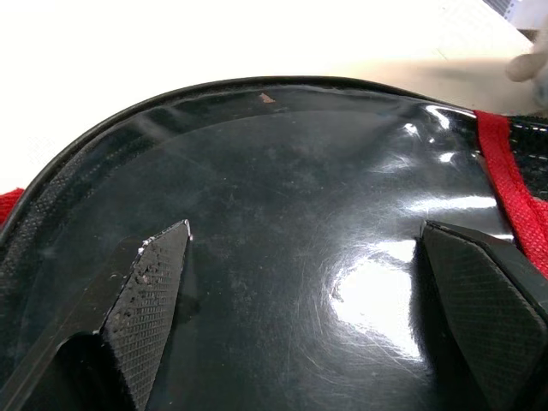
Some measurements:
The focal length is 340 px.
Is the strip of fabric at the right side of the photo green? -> No, it's red.
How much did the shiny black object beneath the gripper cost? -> The photo can't show what the shiny black object cost.
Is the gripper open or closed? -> It's open.
which one closer to camera, the spot at (499,349) or the spot at (527,164)? -> spot at (499,349)
Estimate the real-world distance between the case located at (300,215) and the spot at (269,89). Measure in cm. Number only. -> 5.9
Between the case located at (300,215) and the spot at (269,89), which is nearer the lens? -> case located at (300,215)
How much distance separates the camera from the spot at (200,274) (cm)? Number only. -> 9.9
